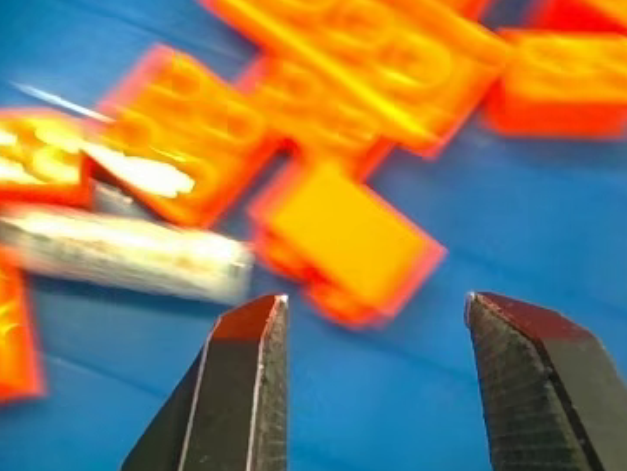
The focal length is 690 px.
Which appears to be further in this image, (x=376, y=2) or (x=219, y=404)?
(x=376, y=2)

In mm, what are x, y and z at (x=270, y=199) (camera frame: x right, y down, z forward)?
(-10, -8, 155)

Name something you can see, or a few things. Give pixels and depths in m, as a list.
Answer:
- bricks [320, 223]: 0.143 m
- battery [120, 251]: 0.139 m

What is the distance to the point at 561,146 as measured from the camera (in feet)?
0.555

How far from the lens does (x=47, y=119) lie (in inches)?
5.67

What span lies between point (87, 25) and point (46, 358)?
0.263 ft

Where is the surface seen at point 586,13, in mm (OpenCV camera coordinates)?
(64, -52, 167)

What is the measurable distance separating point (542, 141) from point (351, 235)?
58 mm

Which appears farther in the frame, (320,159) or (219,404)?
(320,159)

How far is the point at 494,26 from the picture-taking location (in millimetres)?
176

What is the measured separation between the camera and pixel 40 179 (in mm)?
139

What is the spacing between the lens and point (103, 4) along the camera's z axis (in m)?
0.166

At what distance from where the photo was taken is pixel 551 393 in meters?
0.070

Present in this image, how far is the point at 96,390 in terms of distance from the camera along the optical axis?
0.139 meters

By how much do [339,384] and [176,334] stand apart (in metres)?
0.036

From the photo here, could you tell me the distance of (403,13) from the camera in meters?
0.161

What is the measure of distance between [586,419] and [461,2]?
0.115m
